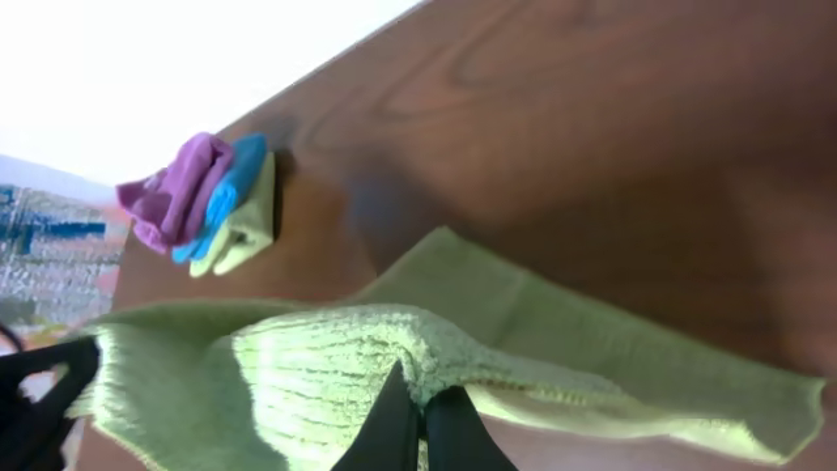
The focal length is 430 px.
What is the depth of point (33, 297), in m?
0.955
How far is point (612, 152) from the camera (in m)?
0.265
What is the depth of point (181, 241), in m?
0.465
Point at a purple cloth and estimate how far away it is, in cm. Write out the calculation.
Pixel: (164, 200)
Opposite edges: (135, 225), (232, 162)
Size in the image = √((232 - 135)² + (225 - 162)²) = 116 px
True size ≈ 13.4 cm
Distance = focal length · true size / size in the image = 430 · 13.4 / 116 = 49.7 cm
